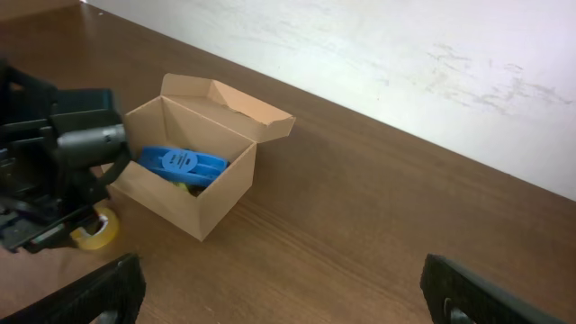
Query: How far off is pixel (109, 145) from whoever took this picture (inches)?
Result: Roughly 10.5 inches.
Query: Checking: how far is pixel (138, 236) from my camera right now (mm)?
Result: Around 413 millimeters.
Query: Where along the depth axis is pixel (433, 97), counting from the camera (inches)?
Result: Its depth is about 24.7 inches.
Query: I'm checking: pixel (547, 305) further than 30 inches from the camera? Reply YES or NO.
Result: NO
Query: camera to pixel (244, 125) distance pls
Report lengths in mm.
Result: It's 461 millimeters away.
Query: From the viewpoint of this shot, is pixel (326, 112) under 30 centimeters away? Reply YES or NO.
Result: NO
